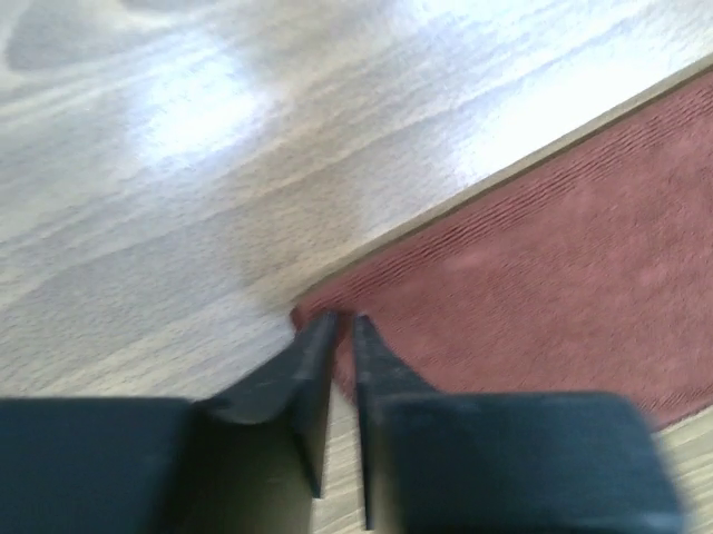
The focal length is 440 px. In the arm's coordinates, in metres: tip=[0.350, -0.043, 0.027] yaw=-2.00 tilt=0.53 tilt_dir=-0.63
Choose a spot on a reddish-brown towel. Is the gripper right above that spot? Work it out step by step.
Reddish-brown towel: at (568, 280)
Spot straight below the gripper: (340, 306)
Error right in the image: about 0.089 m
Error up in the image: about 0.005 m
Image right, in the arm's axes = (cos(yaw), sin(yaw)) = (cos(-2.00), sin(-2.00)) = (-0.416, -0.909)
Image up, in the arm's axes = (-sin(yaw), cos(yaw)) = (0.909, -0.416)
Move = error right * image right + error up * image up = 0.089 * (-0.416, -0.909) + 0.005 * (0.909, -0.416) = (-0.032, -0.083) m
Goal = tip + move = (0.350, -0.043) + (-0.032, -0.083) = (0.318, -0.126) m
Distance to move = sqrt((-0.032)^2 + (-0.083)^2) = 0.089 m
Lined up (within 0.02 m)? 0.089 >= 0.02, so no
